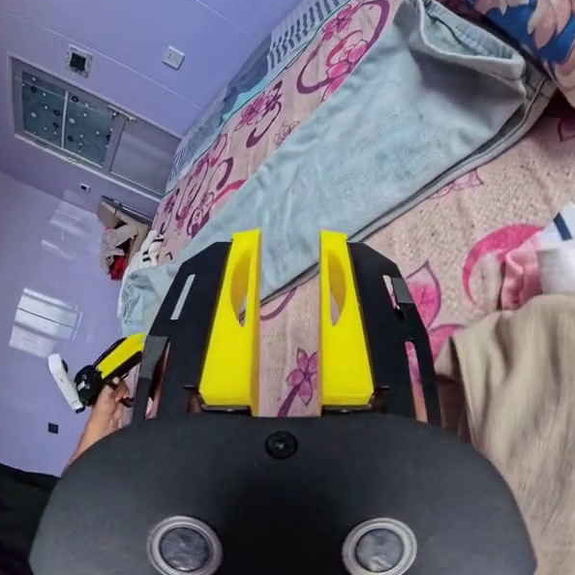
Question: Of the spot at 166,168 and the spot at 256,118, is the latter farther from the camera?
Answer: No.

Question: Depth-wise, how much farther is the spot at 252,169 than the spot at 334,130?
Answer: Roughly 0.203 meters.

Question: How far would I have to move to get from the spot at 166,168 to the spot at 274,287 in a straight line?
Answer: I get 2.029 meters.

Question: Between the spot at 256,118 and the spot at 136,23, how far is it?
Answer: Somewhere around 1.044 meters.

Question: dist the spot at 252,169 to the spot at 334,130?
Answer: About 0.248 meters, straight-line.

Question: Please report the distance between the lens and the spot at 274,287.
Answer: The spot at 274,287 sits about 0.347 meters away.

